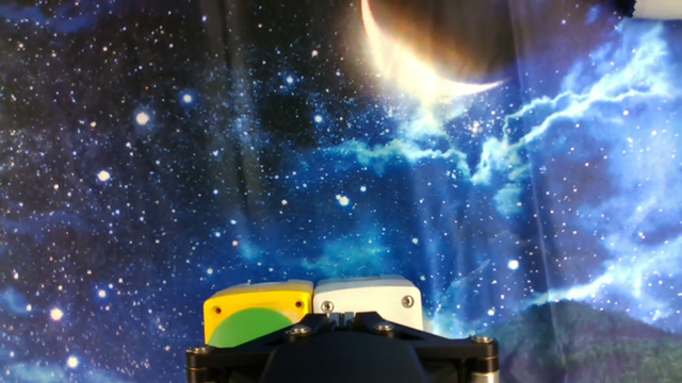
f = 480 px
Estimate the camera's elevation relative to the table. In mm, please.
About 381 mm
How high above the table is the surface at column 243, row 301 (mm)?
About 63 mm
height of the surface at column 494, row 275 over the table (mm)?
About 0 mm
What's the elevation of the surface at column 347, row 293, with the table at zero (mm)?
About 70 mm
